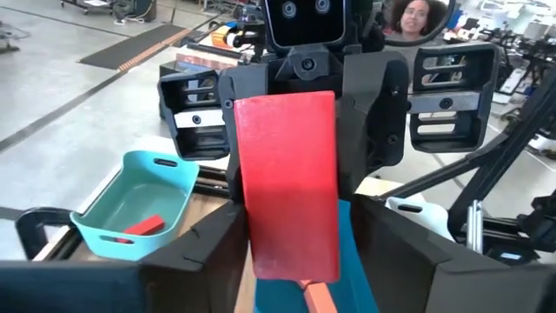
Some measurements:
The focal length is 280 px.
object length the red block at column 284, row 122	6 cm
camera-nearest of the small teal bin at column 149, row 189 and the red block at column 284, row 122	The red block
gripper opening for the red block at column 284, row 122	3 cm
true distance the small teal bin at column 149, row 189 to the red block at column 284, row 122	55 cm
